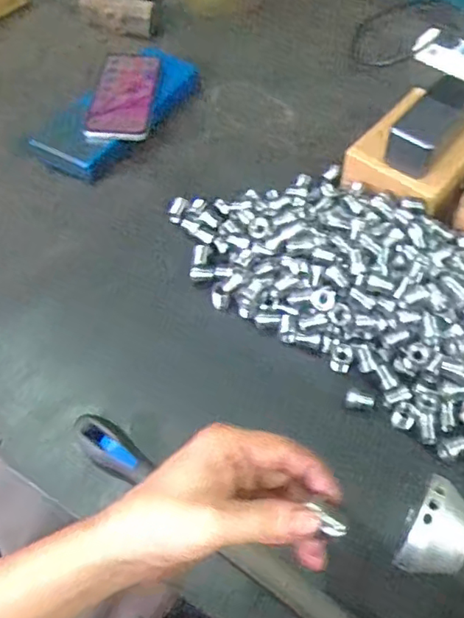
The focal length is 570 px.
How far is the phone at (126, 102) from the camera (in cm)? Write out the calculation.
Edge pixels: (129, 54), (114, 140)
Real size across the view ≈ 11.1 cm
Size in the image = sqrt((129 - 114)^2 + (140 - 54)^2) = 87 px
Depth = focal length * real size / size in the image = 570 * 11.1 / 87 = 72.7 cm
